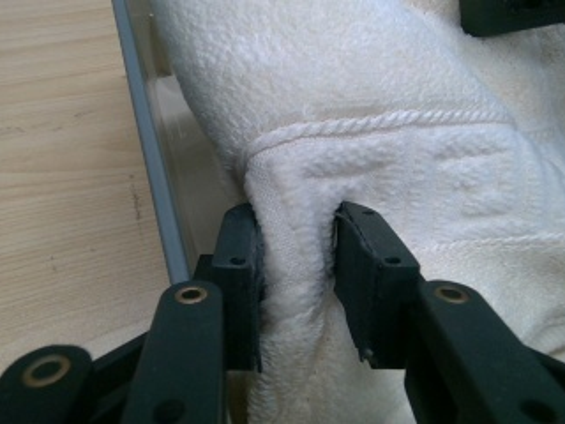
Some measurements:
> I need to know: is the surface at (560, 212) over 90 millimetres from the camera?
yes
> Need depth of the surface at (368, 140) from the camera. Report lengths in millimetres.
about 108 millimetres
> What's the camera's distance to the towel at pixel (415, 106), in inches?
about 4.6 inches
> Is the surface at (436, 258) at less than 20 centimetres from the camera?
yes
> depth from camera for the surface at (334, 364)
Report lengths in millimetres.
about 93 millimetres
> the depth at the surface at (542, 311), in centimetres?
about 12.8 centimetres
